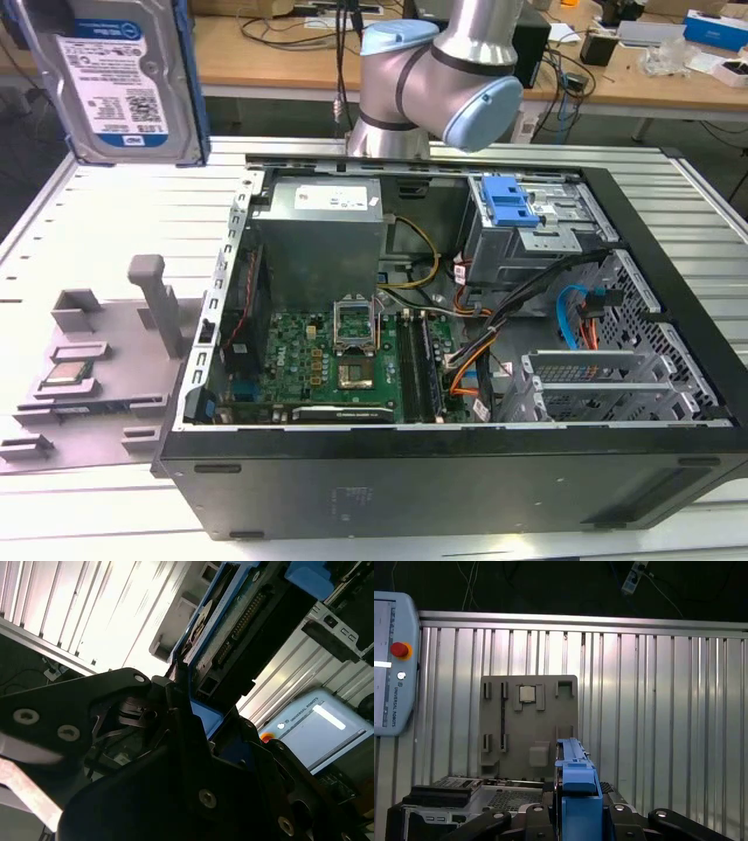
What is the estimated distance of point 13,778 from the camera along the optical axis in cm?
6.4

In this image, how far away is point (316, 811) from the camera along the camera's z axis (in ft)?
0.303

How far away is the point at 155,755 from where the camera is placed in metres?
0.078

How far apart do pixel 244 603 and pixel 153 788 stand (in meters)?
0.093

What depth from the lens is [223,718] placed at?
0.128 meters

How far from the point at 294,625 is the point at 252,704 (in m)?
0.485

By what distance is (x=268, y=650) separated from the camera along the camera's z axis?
112 millimetres

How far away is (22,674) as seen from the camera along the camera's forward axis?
4.847ft

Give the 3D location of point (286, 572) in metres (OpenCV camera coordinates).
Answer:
(0.042, -0.053, 0.095)

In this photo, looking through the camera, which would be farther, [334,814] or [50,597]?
[50,597]

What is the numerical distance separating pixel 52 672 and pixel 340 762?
2.219 m

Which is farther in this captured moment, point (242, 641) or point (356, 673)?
point (356, 673)

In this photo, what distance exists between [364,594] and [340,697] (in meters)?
0.247

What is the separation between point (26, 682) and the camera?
1510 millimetres

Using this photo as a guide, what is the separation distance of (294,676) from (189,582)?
0.310 m

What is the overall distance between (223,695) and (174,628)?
376 mm

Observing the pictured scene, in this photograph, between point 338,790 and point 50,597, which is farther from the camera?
point 338,790

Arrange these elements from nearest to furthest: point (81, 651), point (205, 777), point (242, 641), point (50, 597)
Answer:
point (205, 777)
point (242, 641)
point (50, 597)
point (81, 651)

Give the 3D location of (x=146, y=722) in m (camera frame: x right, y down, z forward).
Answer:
(-0.018, 0.011, 0.109)

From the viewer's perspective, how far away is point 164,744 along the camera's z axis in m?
0.088

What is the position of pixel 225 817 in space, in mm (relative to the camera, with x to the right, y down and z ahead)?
(11, 32, 63)

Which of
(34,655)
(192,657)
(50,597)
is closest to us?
(192,657)

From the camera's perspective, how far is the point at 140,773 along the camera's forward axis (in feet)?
0.229
